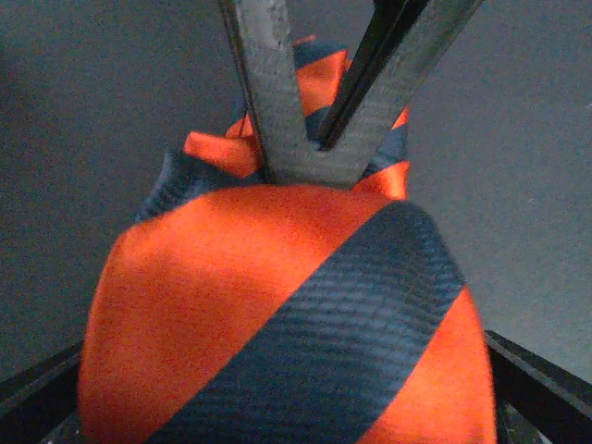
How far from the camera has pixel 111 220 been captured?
0.125 m

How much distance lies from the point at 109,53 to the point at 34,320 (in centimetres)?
13.1

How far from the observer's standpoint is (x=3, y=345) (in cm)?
10.3

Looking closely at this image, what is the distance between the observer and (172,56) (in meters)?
0.173

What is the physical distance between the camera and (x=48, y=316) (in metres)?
0.107

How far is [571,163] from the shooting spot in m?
0.143

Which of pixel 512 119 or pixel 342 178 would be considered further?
pixel 512 119

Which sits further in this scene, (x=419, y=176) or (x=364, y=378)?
(x=419, y=176)

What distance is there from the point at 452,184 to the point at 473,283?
40mm

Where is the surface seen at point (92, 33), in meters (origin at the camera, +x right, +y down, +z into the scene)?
(-0.103, -0.097, 0.181)

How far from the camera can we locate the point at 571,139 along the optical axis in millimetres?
150

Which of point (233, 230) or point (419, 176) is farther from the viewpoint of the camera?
point (419, 176)

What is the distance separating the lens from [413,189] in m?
0.135

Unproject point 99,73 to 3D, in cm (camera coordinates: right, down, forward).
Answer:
(-9.1, -7.0, 16.5)

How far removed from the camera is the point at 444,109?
15.8 centimetres

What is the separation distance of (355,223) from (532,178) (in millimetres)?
111

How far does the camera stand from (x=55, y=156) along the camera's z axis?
13.9cm

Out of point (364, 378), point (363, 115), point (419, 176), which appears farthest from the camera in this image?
point (419, 176)

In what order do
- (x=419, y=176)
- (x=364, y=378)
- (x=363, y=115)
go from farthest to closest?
(x=419, y=176) > (x=363, y=115) > (x=364, y=378)

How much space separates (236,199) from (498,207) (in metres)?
0.106

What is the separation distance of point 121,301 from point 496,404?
7.9cm

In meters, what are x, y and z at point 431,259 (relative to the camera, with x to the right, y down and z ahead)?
(0.025, 0.006, 0.067)

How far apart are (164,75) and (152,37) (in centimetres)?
3.2
